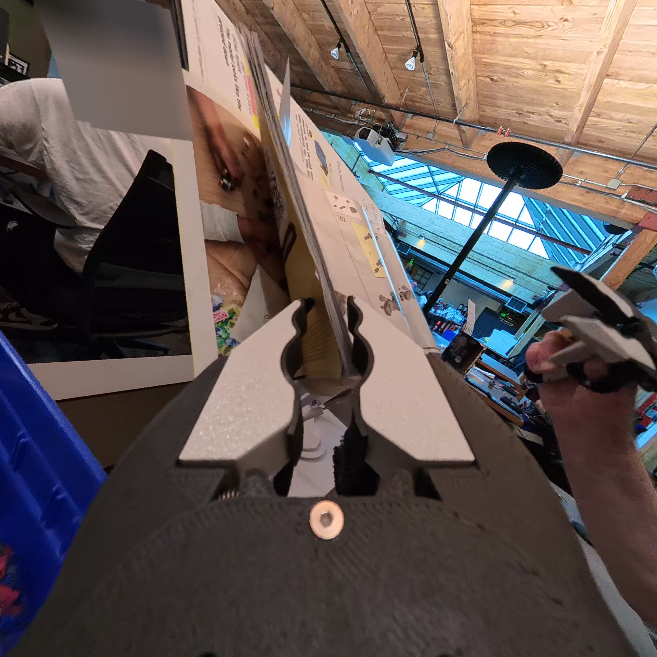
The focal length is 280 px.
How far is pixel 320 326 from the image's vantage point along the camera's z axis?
0.147 meters

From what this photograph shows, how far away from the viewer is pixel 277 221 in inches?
7.81

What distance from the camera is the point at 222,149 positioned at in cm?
17.2

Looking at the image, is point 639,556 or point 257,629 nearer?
point 257,629

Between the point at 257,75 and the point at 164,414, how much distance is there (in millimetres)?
191

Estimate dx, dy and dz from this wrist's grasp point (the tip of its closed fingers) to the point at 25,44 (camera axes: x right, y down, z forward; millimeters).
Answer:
(-3410, -3175, 2947)

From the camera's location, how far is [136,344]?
1399 mm

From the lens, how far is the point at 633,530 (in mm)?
293

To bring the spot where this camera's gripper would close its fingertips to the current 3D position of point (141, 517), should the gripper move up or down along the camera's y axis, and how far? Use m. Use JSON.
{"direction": "down", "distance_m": 0.052}

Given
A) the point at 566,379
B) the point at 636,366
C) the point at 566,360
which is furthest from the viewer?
the point at 566,379

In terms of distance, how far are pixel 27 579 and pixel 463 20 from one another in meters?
4.144

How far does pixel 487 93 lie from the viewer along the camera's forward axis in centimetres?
340.9

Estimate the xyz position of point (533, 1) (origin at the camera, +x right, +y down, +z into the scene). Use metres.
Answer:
(1.685, -2.681, 2.260)

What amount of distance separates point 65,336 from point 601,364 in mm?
1700

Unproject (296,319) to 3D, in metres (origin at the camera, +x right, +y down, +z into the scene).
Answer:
(-0.013, -0.004, 0.116)

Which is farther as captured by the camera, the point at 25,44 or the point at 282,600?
the point at 25,44

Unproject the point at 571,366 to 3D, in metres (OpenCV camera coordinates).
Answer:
(0.249, 0.040, 0.283)

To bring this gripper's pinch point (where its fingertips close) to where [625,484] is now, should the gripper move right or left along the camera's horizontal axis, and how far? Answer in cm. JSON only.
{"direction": "right", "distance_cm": 32.1}

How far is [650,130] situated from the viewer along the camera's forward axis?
2.752 m

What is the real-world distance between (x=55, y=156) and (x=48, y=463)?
1123 mm

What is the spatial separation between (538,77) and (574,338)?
4.115m

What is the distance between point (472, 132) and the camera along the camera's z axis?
400.1 cm

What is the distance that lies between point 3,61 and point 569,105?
5587 millimetres

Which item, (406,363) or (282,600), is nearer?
(282,600)

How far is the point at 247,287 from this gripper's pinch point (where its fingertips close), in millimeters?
53

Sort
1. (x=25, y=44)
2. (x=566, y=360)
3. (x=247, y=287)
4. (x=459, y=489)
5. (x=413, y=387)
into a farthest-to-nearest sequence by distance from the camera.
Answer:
(x=25, y=44), (x=566, y=360), (x=247, y=287), (x=413, y=387), (x=459, y=489)

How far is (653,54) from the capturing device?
217.9 cm
